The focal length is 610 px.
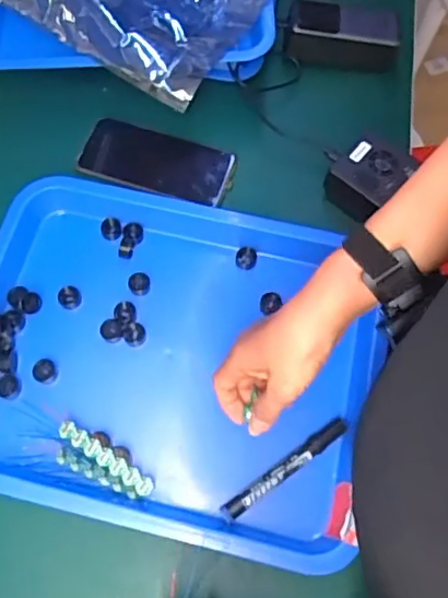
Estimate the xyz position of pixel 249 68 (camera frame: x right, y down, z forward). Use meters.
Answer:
(0.029, -0.259, 0.666)

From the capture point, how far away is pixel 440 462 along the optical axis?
0.298 metres

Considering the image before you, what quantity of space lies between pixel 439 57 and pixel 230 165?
1.167 meters

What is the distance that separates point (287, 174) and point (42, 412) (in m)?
0.346

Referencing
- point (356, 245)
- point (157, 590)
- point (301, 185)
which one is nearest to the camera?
point (356, 245)

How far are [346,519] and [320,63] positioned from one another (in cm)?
49.1

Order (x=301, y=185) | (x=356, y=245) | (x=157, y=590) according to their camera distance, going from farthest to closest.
(x=301, y=185)
(x=157, y=590)
(x=356, y=245)

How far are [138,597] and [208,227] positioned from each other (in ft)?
1.091

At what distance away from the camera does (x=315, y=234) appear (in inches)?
23.76

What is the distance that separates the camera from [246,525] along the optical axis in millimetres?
526

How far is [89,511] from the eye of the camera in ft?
1.661

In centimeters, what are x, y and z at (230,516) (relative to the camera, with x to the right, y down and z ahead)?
(0.4, 17.9, 52.7)

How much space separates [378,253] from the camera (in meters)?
0.434

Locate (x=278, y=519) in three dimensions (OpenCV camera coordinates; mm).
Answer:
(44, 182, 530)

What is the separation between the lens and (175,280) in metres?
0.610

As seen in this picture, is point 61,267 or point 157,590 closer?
point 157,590

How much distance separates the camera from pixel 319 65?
70.4 cm

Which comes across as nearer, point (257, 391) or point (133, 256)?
point (257, 391)

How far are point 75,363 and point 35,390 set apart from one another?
0.043 meters

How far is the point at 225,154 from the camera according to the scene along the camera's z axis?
66.6 centimetres

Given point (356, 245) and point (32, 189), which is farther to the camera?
point (32, 189)

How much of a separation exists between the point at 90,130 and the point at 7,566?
45.8 centimetres

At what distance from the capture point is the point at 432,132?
1.688 meters
